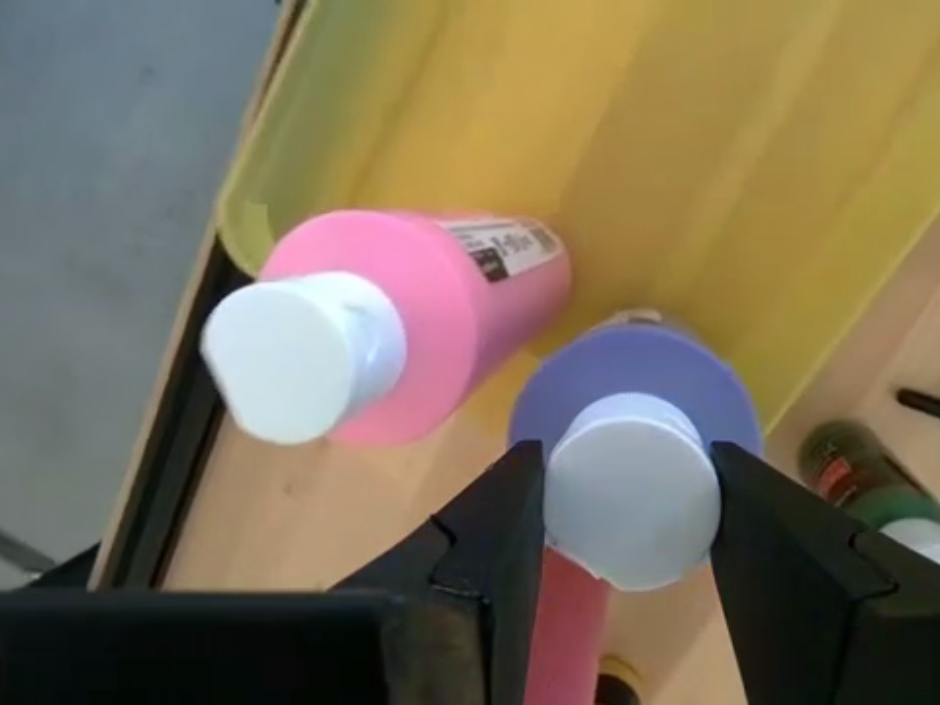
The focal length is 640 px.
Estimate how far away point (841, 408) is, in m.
0.252
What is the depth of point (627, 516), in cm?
9.8
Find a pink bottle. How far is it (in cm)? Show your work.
Location: (396, 300)
Edge pixels: (386, 212), (386, 441)
Span in pixels = 441 - 212 = 229 px
True span ≈ 4.7 cm
Distance from the camera = focal length · true span / span in pixels = 640 · 4.7 / 229 = 13.1 cm
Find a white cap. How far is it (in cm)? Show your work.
Location: (302, 343)
Edge pixels: (220, 391), (395, 308)
Span in pixels = √((395 - 220)² + (391 - 308)²) = 194 px
True span ≈ 3.2 cm
Distance from the camera = focal length · true span / span in pixels = 640 · 3.2 / 194 = 10.6 cm
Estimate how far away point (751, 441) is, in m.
0.119
